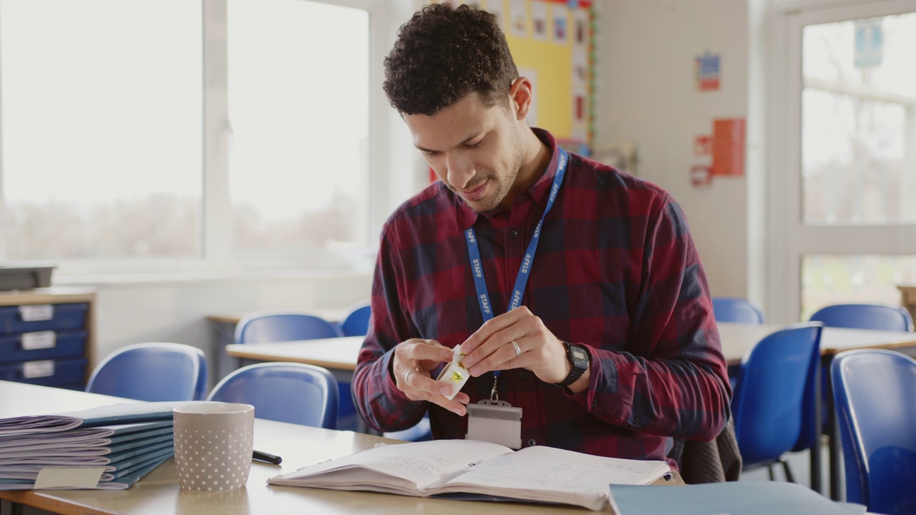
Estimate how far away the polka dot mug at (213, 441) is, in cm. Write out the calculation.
Endpoints: (213, 401), (213, 491)
Actual span ~ 11.4 cm
Span in the image = 491 - 401 = 90 px
Focal length ~ 910 px
Distance from the camera = focal length * actual span / span in the image = 910 * 11.4 / 90 = 115.3 cm
